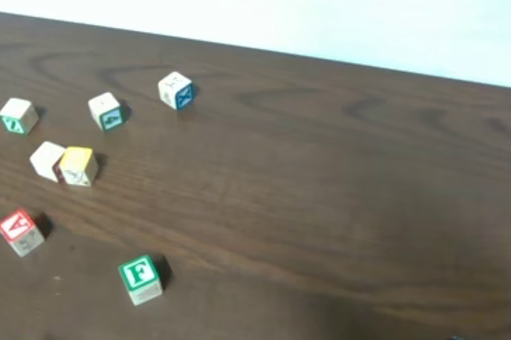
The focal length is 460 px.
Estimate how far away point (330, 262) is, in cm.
44.3
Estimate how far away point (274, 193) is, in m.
0.491
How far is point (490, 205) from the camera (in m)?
0.468
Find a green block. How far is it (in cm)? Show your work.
Pixel: (139, 278)
Edges: (133, 260), (150, 299)
Size in the image = √((150 − 133)² + (299 − 260)²) = 43 px
True size ≈ 3.9 cm
Distance = focal length × true size ÷ size in the image = 460 × 3.9 ÷ 43 = 41.7 cm
